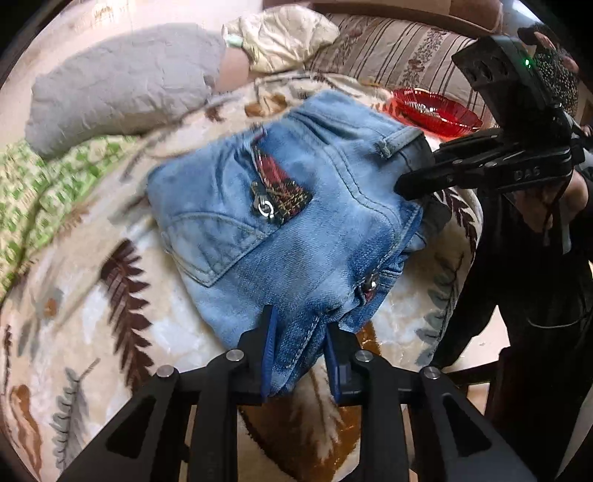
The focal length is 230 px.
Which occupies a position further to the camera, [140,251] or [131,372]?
[140,251]

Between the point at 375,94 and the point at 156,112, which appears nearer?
the point at 156,112

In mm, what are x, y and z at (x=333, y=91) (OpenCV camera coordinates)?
(38, -164, 182)

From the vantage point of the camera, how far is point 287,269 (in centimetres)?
12.0

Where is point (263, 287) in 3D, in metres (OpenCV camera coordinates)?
(-0.018, 0.018, 0.125)

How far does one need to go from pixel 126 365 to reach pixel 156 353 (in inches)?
1.30

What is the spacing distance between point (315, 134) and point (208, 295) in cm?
14.2

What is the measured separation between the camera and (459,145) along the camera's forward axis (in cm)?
14.2

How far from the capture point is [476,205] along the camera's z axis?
0.228m

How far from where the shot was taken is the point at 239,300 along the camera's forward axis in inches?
5.16

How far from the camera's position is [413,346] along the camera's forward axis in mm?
147

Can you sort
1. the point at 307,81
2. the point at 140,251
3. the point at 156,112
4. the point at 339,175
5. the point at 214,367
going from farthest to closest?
the point at 307,81 → the point at 156,112 → the point at 140,251 → the point at 339,175 → the point at 214,367

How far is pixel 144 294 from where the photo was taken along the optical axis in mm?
167

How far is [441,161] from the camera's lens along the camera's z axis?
0.139 meters

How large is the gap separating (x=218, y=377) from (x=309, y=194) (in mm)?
107

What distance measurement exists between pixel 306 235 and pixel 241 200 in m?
0.050

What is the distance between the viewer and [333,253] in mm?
114

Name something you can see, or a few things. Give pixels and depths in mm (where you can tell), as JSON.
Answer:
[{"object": "green patterned cloth", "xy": [45, 193]}, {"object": "leaf-print blanket", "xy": [111, 297], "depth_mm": 164}, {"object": "grey pillow", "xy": [122, 85]}, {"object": "red glass dish", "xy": [434, 111]}, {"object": "striped headboard", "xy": [400, 56]}]
